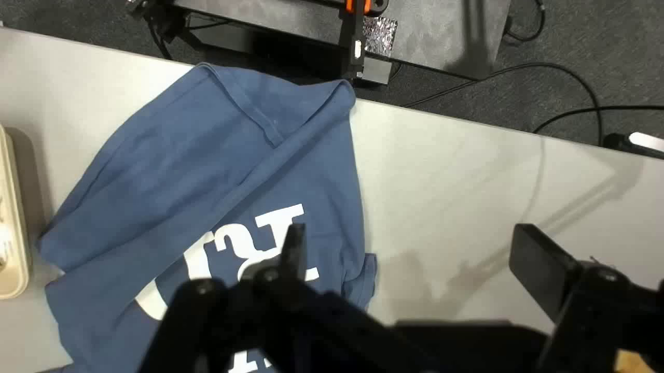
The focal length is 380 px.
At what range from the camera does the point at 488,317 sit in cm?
56.7

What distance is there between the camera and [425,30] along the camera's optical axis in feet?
1.627

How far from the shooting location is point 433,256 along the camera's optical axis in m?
0.545

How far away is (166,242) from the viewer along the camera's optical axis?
0.490 m

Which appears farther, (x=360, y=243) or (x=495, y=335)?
(x=360, y=243)

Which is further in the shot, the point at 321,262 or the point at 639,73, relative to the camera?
the point at 639,73

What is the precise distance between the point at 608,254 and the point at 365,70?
2.816ft

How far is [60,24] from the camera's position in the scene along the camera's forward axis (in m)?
1.165

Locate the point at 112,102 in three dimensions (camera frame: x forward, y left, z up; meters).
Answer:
(0.483, 0.280, 0.108)

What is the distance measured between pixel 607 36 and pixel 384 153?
128.7 cm

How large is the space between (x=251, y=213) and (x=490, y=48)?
38.7cm

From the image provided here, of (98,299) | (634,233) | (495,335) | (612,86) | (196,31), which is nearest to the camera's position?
(495,335)

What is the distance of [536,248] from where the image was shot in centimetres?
13.8

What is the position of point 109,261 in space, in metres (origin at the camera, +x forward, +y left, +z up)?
(0.497, 0.293, -0.098)

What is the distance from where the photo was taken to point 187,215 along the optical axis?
49.9cm

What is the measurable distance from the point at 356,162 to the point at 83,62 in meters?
0.366

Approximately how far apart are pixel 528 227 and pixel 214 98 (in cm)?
42.8

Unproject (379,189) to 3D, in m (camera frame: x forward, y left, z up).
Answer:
(0.524, -0.063, -0.003)

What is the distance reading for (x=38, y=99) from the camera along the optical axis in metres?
0.476

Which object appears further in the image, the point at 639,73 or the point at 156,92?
the point at 639,73

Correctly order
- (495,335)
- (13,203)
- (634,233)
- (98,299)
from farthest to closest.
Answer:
1. (634,233)
2. (98,299)
3. (13,203)
4. (495,335)

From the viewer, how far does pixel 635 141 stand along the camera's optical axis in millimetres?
1314

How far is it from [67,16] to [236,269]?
3.714ft
